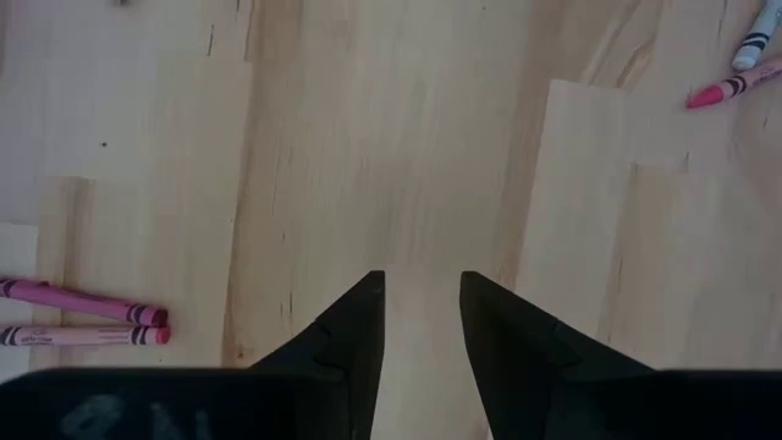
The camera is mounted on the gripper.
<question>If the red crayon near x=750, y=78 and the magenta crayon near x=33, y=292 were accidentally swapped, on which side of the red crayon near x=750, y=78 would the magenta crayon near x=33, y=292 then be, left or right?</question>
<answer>right</answer>
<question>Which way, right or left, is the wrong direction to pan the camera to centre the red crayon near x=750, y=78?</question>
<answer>left</answer>
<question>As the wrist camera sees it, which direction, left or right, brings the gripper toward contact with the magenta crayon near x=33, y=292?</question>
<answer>left</answer>
